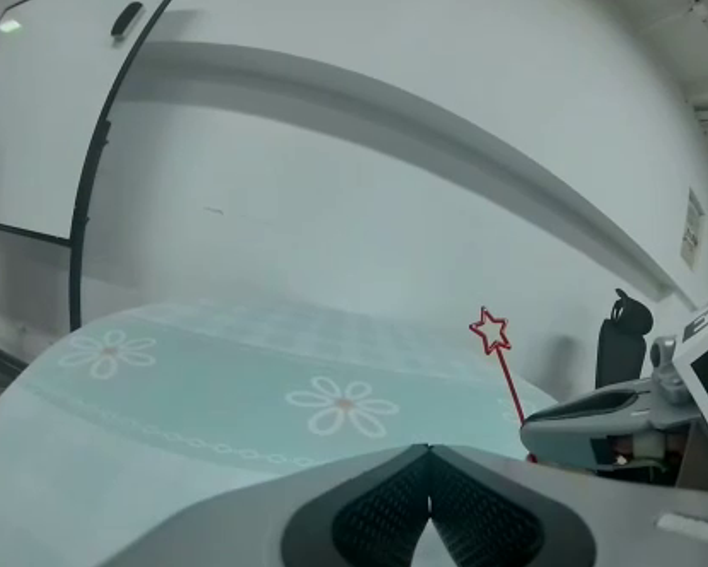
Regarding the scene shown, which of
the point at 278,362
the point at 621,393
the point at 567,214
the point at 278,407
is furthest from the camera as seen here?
the point at 567,214

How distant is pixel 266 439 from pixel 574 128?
1359 millimetres

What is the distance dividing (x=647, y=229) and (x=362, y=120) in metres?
1.524

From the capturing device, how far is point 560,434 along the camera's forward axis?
0.378 ft

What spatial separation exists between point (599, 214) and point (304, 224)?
124.4cm

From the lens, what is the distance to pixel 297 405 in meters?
0.332

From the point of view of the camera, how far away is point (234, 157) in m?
0.854

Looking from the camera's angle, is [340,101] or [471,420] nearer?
[471,420]

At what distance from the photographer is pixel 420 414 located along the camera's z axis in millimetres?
356

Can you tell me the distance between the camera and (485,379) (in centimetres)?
54.0

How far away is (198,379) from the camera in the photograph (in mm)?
338

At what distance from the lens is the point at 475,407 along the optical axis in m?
0.402

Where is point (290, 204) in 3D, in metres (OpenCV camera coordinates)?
(-0.214, -0.264, 0.883)

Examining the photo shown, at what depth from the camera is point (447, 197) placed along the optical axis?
90.8 centimetres

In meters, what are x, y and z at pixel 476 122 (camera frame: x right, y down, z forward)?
(0.369, -0.551, 0.730)

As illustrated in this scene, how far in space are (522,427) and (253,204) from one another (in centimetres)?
94.2

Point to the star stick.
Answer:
[495,345]

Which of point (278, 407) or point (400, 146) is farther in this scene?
point (400, 146)
